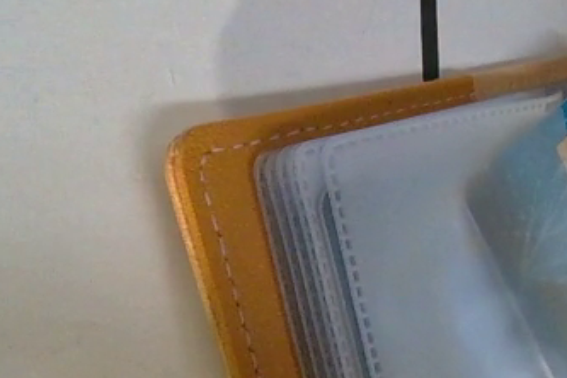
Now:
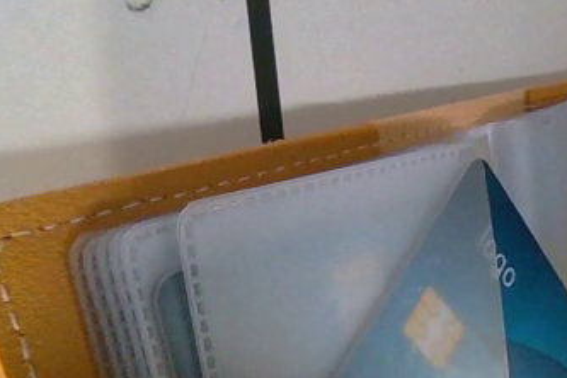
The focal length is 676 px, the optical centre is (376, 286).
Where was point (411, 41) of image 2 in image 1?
out of view
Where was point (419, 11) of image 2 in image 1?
out of view
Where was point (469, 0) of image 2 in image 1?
out of view
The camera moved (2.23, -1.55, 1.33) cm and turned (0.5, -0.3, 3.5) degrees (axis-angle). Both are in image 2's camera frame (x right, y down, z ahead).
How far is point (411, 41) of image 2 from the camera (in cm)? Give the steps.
Match in image 1: out of view, so can't triangulate
Depth ≈ 11.8 cm
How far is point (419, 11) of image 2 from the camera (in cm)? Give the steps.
Match in image 1: out of view, so can't triangulate
Depth ≈ 11.9 cm
